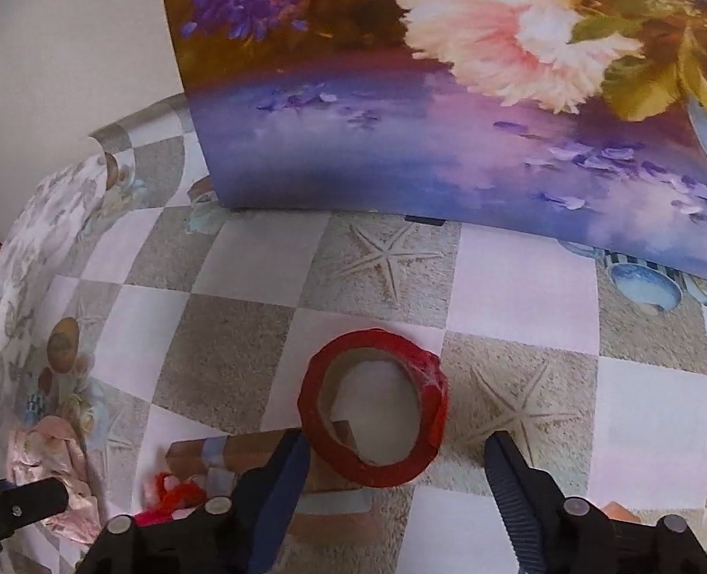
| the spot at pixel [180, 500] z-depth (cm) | 10.9 |
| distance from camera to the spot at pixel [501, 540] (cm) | 9.6 |
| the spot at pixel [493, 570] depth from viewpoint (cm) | 9.1 |
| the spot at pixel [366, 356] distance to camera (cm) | 14.1 |
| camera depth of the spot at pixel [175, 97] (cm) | 20.4 |
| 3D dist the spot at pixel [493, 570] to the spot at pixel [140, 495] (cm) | 16.2 |
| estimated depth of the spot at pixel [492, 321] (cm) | 13.7 |
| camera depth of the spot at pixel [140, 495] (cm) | 13.2 |
